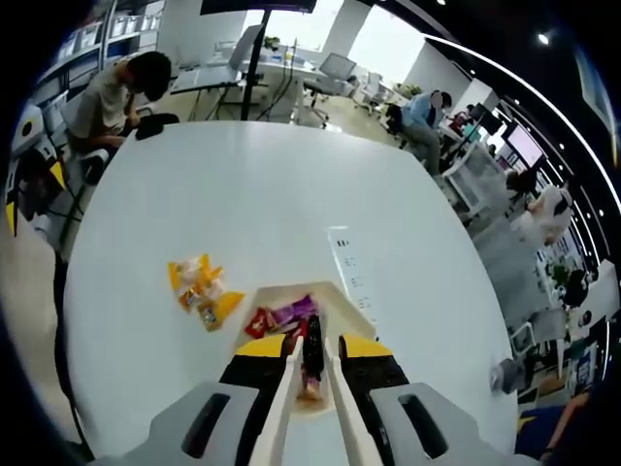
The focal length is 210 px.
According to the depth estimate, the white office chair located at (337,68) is 198.6 cm from the camera.
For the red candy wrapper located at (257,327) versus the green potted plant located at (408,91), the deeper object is the green potted plant.
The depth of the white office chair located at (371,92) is 317.8 cm.
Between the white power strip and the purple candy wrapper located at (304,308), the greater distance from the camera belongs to the white power strip.
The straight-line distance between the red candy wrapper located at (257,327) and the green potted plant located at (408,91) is 418.4 cm.
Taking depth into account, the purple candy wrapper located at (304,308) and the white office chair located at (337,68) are 289.5 cm apart.
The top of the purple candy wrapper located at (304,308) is 2.5 cm above the work surface.
